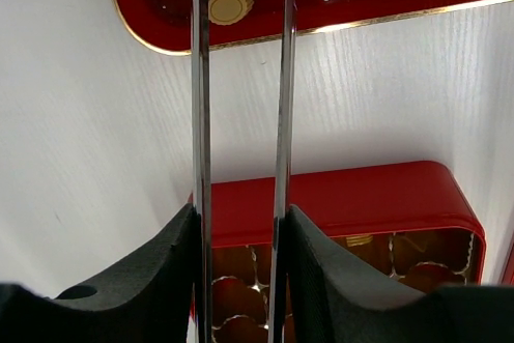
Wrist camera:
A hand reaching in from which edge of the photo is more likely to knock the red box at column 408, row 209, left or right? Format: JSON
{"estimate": "right"}
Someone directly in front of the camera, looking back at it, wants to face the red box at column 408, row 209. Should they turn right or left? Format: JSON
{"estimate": "left"}
